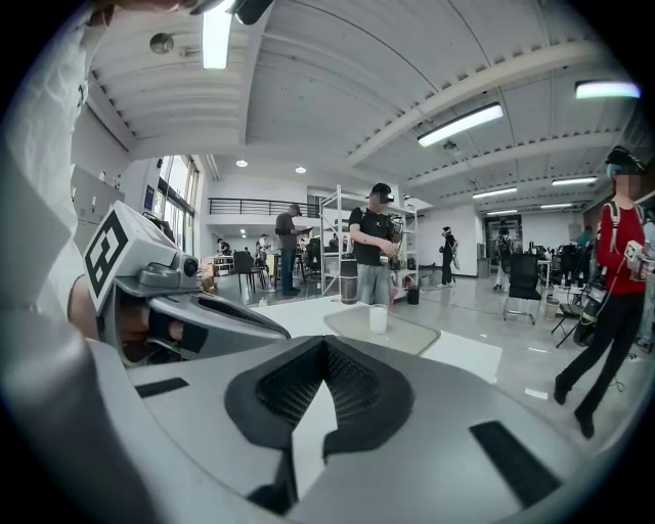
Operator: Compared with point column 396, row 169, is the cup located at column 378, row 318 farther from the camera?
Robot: No
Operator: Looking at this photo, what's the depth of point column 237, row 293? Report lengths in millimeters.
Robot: Roughly 2935 millimeters
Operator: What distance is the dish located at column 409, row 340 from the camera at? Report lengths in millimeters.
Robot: Roughly 393 millimeters
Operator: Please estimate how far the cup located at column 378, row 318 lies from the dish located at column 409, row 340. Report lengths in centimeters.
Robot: Roughly 11.5 centimeters
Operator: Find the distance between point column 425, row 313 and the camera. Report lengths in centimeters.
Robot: Roughly 230.7 centimeters
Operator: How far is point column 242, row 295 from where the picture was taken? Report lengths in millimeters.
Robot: Roughly 2793 millimeters
